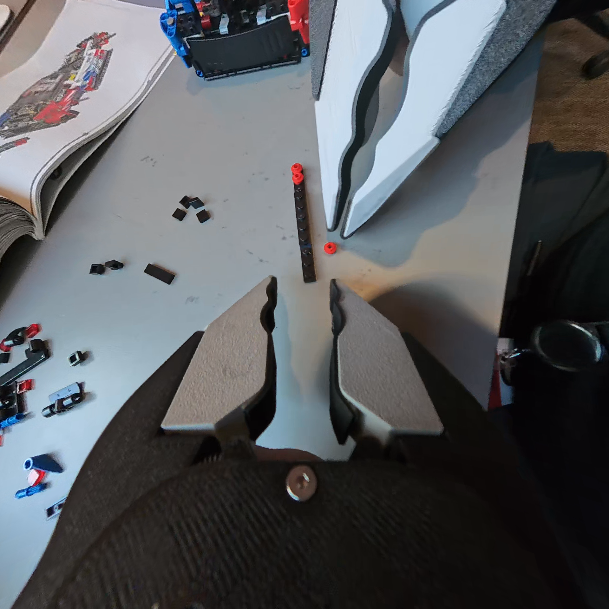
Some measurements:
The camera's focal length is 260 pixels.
Input: Tell me if the long black studded plate at (304, 227) is nearer to the camera than 30 centimeters.
Output: Yes
Input: How distant is the loose red stud at (330, 248) from the instruction book at (66, 99) (centimeters)?
Output: Somewhere around 31.3 centimeters.
Input: The partly built model at (237, 39): less than 40 centimeters from camera?
Output: Yes
Input: Next: depth of the grey worktop at (211, 158) minus depth of the loose red stud at (330, 248). I need it in centimeters.
Output: About 4.1 centimeters further away.
Input: What depth would a depth sensor at the camera report for point (474, 127) (centimeters)?
Output: 16.7 centimeters from the camera.
Input: How far from the camera would you say the instruction book at (66, 99) is (centimeters)?
Output: I'd estimate 25.2 centimeters.
Input: is point (18, 189) more distant from the lens than point (585, 436)
Output: Yes
